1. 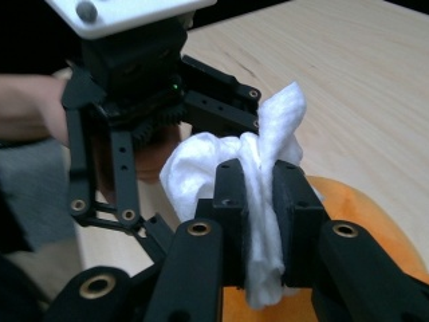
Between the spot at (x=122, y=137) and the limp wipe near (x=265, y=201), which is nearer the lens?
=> The limp wipe near (x=265, y=201)
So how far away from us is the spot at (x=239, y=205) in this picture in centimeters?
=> Around 7.3 cm
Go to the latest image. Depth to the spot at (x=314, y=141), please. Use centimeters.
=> Around 30.6 cm
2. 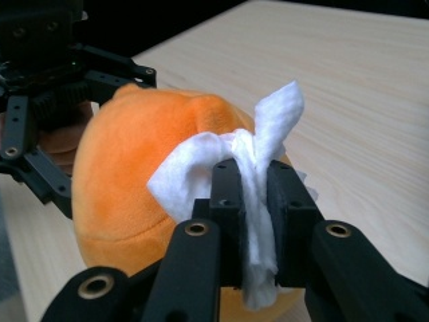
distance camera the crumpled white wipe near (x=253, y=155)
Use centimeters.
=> Around 10.9 cm
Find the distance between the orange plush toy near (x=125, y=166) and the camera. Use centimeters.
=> Around 10.5 cm
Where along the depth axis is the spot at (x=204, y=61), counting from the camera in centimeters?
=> Around 48.6 cm
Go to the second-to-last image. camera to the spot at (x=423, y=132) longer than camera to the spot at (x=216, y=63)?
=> No
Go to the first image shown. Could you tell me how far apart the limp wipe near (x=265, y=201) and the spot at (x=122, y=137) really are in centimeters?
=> Around 9.2 cm
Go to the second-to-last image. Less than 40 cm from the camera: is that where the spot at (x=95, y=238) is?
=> Yes
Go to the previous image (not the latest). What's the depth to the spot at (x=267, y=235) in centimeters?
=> Around 8.4 cm
